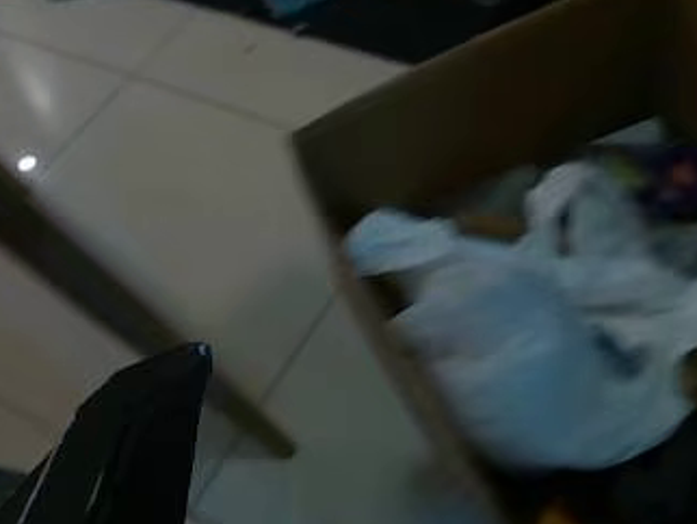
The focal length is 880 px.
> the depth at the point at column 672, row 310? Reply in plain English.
In camera coordinates, the point at column 672, row 310 has a depth of 48.2cm.
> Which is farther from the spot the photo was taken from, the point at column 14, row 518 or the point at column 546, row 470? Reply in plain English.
Between the point at column 14, row 518 and the point at column 546, row 470, the object deeper in the scene is the point at column 546, row 470.
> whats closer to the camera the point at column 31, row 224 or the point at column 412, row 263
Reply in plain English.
Between the point at column 412, row 263 and the point at column 31, row 224, the nearer to the camera turns out to be the point at column 412, row 263.
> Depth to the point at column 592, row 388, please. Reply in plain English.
The point at column 592, row 388 is at a depth of 44.0cm.
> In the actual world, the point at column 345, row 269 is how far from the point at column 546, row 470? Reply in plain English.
The 3D distance between the point at column 345, row 269 and the point at column 546, row 470 comes to 16.9cm.
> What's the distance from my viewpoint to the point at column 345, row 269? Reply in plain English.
Seen from the camera, the point at column 345, row 269 lies at a depth of 52.9cm.
